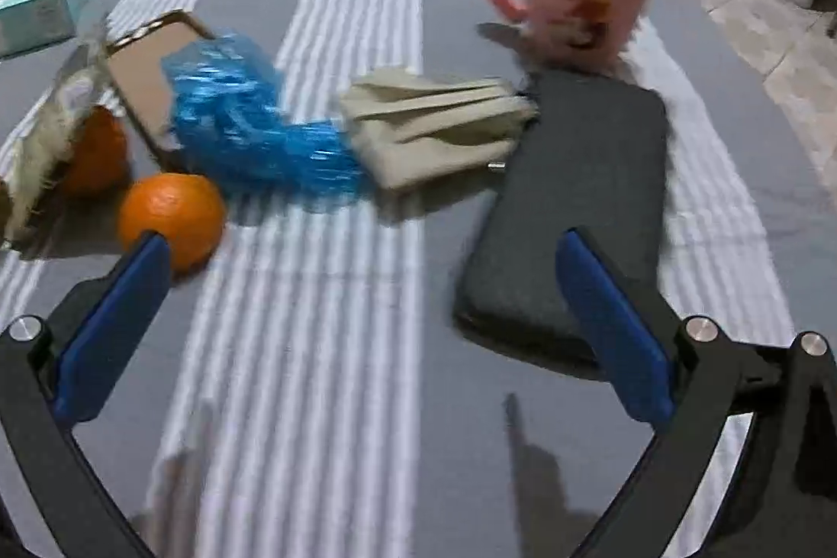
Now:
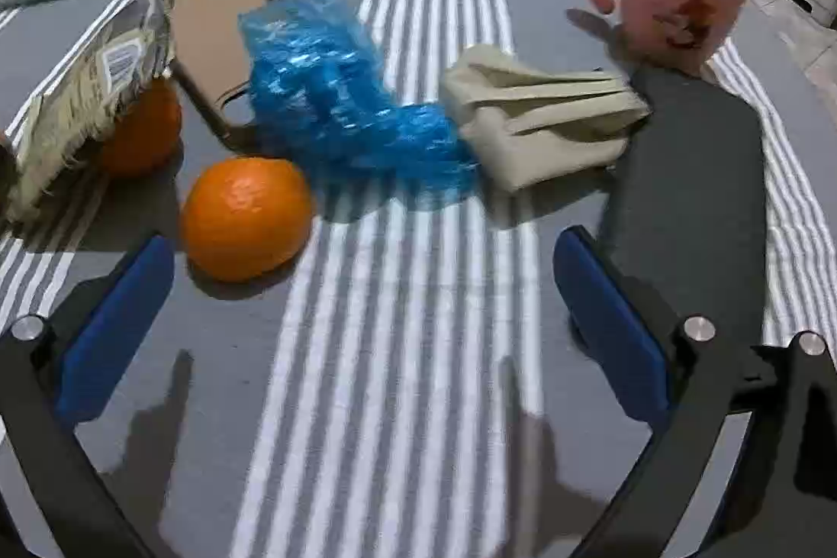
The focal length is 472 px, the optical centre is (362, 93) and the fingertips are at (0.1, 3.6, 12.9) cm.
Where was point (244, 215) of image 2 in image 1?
[162, 221]
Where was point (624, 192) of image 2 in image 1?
[510, 189]
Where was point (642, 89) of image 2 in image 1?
[532, 92]
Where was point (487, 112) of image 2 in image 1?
[371, 125]
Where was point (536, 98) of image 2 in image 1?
[418, 108]
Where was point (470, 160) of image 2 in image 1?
[357, 167]
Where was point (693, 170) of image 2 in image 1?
[582, 164]
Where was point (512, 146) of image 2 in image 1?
[391, 153]
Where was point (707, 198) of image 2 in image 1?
[595, 189]
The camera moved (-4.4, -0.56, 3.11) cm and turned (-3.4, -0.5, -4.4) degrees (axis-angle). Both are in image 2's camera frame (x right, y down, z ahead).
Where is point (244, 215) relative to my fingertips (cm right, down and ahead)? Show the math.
In image 1: (162, 221)
Lens distortion: too large to triangulate
Depth ≈ 14.1 cm
Right of the camera ≈ -3.7 cm
Down from the camera ≈ 3.8 cm
Offset = (right, down, depth) - fingertips = (-3.7, 3.8, 14.1) - (0.1, 3.6, 12.9) = (-3.8, 0.2, 1.2) cm
Between the fingers? maybe
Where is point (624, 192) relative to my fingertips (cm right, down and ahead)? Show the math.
In image 1: (510, 189)
Lens distortion: too large to triangulate
Depth ≈ 16.1 cm
Right of the camera ≈ 10.3 cm
Down from the camera ≈ 3.9 cm
Offset = (right, down, depth) - fingertips = (10.3, 3.9, 16.1) - (0.1, 3.6, 12.9) = (10.2, 0.3, 3.2) cm
Between the fingers? no
